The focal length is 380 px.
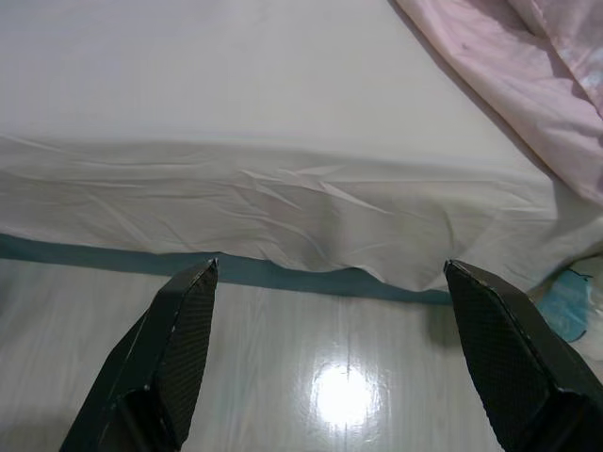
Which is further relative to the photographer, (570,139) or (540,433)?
(570,139)

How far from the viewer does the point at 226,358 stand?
66.7cm

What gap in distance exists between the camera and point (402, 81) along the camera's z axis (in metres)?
0.363

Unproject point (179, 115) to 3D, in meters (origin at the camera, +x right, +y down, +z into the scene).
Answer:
(-0.128, -0.099, 0.348)

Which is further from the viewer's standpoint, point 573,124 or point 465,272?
point 573,124

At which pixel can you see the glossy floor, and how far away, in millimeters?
(311,378), 665 millimeters

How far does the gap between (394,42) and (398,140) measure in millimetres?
113

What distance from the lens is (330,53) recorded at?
0.373m

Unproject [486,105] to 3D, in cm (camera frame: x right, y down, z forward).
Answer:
(16.3, -10.9, 35.4)

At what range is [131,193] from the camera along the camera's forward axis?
1.260ft

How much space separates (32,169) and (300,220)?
282 mm

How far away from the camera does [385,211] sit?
0.369 metres

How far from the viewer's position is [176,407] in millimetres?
74

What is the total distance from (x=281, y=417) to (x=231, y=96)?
541 mm

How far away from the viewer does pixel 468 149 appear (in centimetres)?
34.2

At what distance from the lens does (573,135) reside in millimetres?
310

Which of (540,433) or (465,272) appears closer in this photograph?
(540,433)

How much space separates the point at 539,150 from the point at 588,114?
0.043 m
